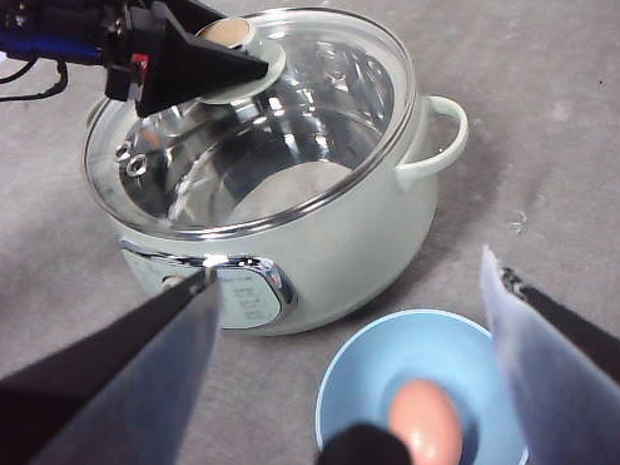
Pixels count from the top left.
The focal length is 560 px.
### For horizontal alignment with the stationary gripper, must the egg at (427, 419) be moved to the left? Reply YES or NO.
YES.

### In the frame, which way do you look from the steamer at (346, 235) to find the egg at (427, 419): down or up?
Down.

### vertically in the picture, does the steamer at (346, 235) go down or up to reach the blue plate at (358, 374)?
Down.

